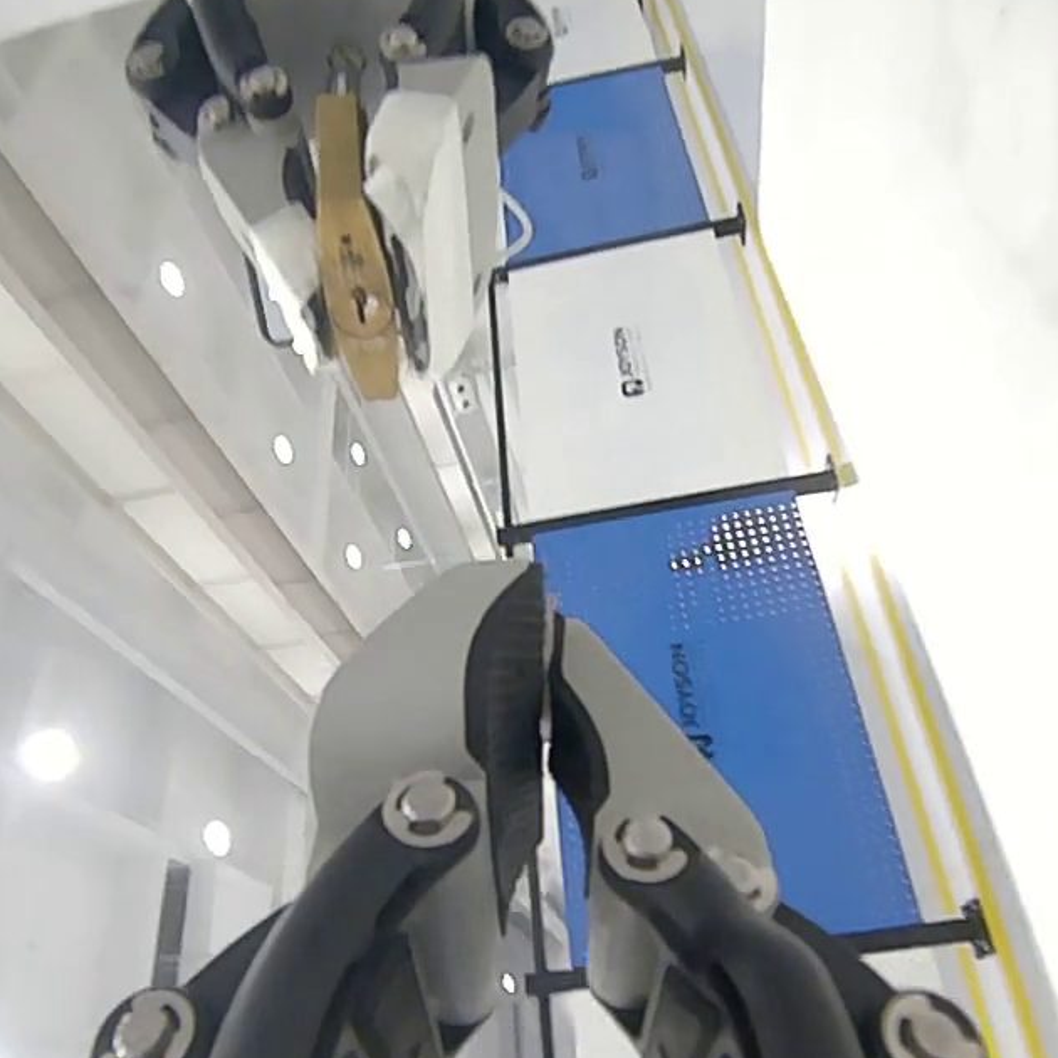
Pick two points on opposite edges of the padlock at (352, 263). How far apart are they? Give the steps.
Physical span: about 5.3 cm
Opposite edges: (324, 95), (375, 399)
Span in the image = sqrt((375 - 324)^2 + (399 - 95)^2) = 308 px
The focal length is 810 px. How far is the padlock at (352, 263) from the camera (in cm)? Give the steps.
Distance from the camera = focal length * physical span / span in the image = 810 * 5.3 / 308 = 13.9 cm
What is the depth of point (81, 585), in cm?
392.0
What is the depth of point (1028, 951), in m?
1.731
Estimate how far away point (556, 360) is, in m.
3.131
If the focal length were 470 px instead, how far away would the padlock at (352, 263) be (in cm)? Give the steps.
Distance from the camera = focal length * physical span / span in the image = 470 * 5.3 / 308 = 8.1 cm
